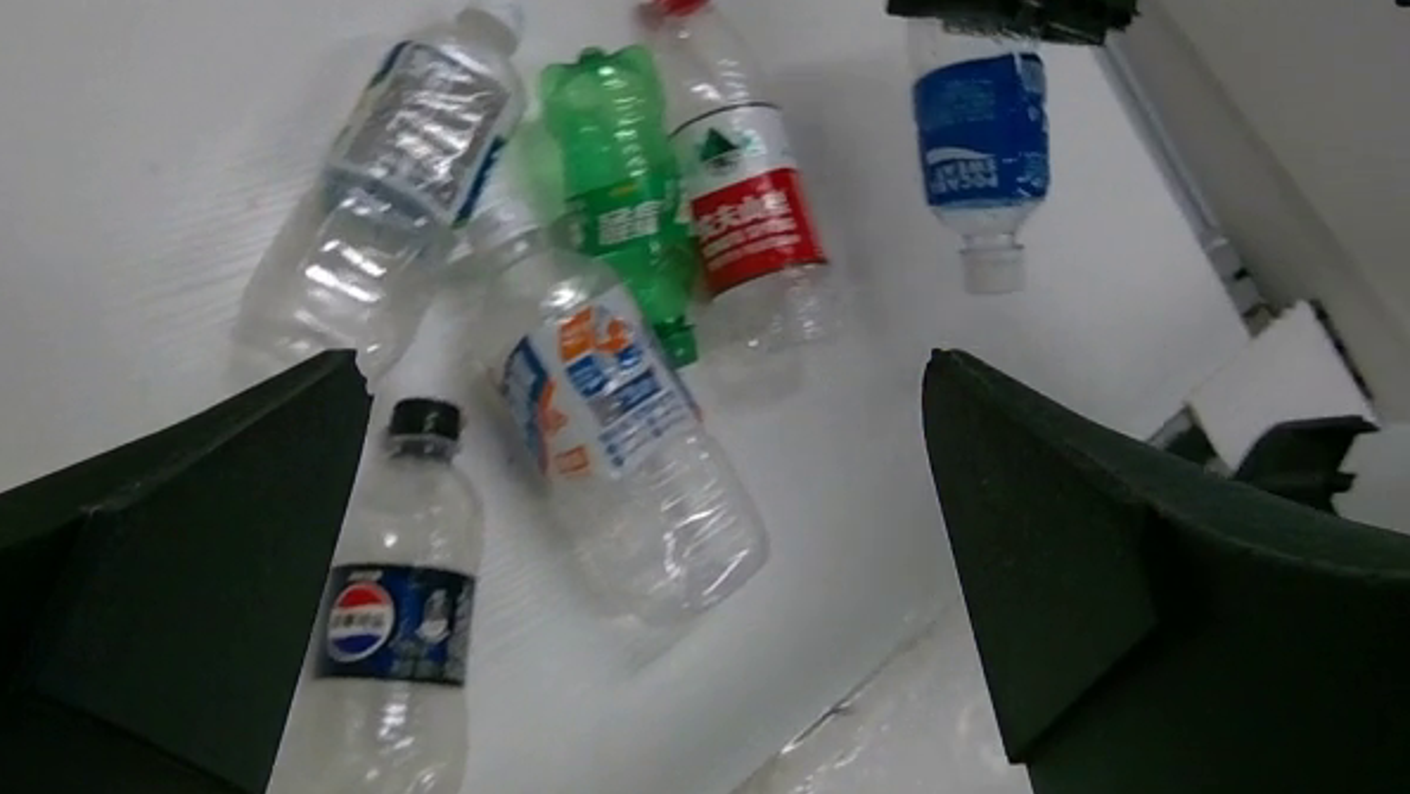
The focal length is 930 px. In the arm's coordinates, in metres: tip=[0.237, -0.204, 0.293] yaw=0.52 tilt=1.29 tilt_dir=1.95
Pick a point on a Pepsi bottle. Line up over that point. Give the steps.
Pepsi bottle: pixel (377, 716)
Going straight down, the gripper lands at: (396, 520)
Error right in the picture ≈ -0.001 m
Error up in the picture ≈ -0.068 m
Picture right, in the arm's axes = (cos(yaw), sin(yaw)) = (cos(0.52), sin(0.52)) = (0.868, 0.497)
Picture up, in the arm's axes = (-sin(yaw), cos(yaw)) = (-0.497, 0.868)
Move = error right * picture right + error up * picture up = -0.001 * (0.868, 0.497) + (-0.068) * (-0.497, 0.868) = (0.033, -0.060) m
New position = tip + move = (0.237, -0.204) + (0.033, -0.060) = (0.270, -0.264) m
Length of the move = sqrt(0.033^2 + (-0.060)^2) = 0.068 m
Lined up before the move (within 0.02 m)? 0.068 >= 0.02, so no
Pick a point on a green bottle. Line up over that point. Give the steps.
Green bottle: pixel (605, 100)
Going straight down, the gripper lands at: (396, 520)
Error right in the picture ≈ 0.077 m
Error up in the picture ≈ 0.197 m
Picture right, in the arm's axes = (cos(yaw), sin(yaw)) = (cos(0.52), sin(0.52)) = (0.868, 0.497)
Picture up, in the arm's axes = (-sin(yaw), cos(yaw)) = (-0.497, 0.868)
Move = error right * picture right + error up * picture up = 0.077 * (0.868, 0.497) + 0.197 * (-0.497, 0.868) = (-0.031, 0.209) m
New position = tip + move = (0.237, -0.204) + (-0.031, 0.209) = (0.206, 0.005) m
Length of the move = sqrt((-0.031)^2 + 0.209^2) = 0.211 m
Lined up before the move (within 0.02 m)? 0.211 >= 0.02, so no
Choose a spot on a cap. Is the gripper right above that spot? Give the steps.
Cap: pixel (994, 266)
Going straight down, the gripper lands at: (396, 520)
Error right in the picture ≈ 0.273 m
Error up in the picture ≈ 0.129 m
Picture right, in the arm's axes = (cos(yaw), sin(yaw)) = (cos(0.52), sin(0.52)) = (0.868, 0.497)
Picture up, in the arm's axes = (-sin(yaw), cos(yaw)) = (-0.497, 0.868)
Move = error right * picture right + error up * picture up = 0.273 * (0.868, 0.497) + 0.129 * (-0.497, 0.868) = (0.173, 0.248) m
New position = tip + move = (0.237, -0.204) + (0.173, 0.248) = (0.410, 0.044) m
Length of the move = sqrt(0.173^2 + 0.248^2) = 0.302 m
Lined up (within 0.02 m)? 0.302 >= 0.02, so no
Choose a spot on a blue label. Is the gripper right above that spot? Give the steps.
Blue label: pixel (979, 110)
Going straight down, the gripper lands at: (396, 520)
Error right in the picture ≈ 0.243 m
Error up in the picture ≈ 0.193 m
Picture right, in the arm's axes = (cos(yaw), sin(yaw)) = (cos(0.52), sin(0.52)) = (0.868, 0.497)
Picture up, in the arm's axes = (-sin(yaw), cos(yaw)) = (-0.497, 0.868)
Move = error right * picture right + error up * picture up = 0.243 * (0.868, 0.497) + 0.193 * (-0.497, 0.868) = (0.115, 0.288) m
New position = tip + move = (0.237, -0.204) + (0.115, 0.288) = (0.352, 0.084) m
Length of the move = sqrt(0.115^2 + 0.288^2) = 0.310 m
Lined up (within 0.02 m)? 0.310 >= 0.02, so no
